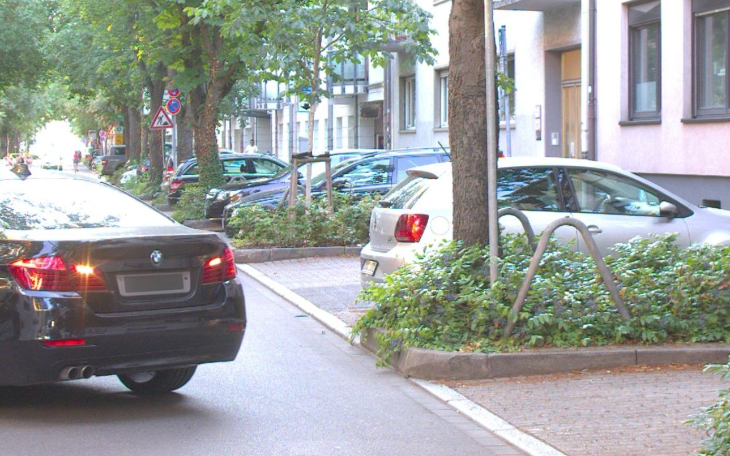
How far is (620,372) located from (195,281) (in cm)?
344

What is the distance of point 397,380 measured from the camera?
13562 mm

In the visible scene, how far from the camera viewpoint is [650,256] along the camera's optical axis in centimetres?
1524

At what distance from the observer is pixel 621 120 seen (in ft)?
106

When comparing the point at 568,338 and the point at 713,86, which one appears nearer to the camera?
the point at 568,338

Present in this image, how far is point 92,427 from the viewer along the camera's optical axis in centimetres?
1082

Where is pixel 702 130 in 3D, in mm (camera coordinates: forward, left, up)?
(28232, -4880, 1395)

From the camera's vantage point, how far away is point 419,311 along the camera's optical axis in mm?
14199

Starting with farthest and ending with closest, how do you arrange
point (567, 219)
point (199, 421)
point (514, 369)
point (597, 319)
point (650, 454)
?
1. point (567, 219)
2. point (597, 319)
3. point (514, 369)
4. point (199, 421)
5. point (650, 454)

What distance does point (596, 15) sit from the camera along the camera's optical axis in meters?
34.4

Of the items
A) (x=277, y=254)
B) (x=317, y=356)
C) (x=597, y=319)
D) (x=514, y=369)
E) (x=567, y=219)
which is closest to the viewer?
(x=514, y=369)

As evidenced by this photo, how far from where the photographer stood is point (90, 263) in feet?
35.5

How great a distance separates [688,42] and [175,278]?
62.0 feet

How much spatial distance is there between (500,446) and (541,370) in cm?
266

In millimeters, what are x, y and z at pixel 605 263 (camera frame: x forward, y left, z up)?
(16569, -2036, -302)

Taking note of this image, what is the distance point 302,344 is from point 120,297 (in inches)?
199

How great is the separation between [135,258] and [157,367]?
624 mm

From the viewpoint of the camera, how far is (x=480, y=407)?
12.0 meters

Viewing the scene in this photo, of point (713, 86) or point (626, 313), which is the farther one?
point (713, 86)

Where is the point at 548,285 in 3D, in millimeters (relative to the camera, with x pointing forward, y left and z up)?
(14204, -1336, -413)

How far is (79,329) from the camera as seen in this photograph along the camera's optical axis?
1067cm

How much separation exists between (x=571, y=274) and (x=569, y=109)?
2245 cm
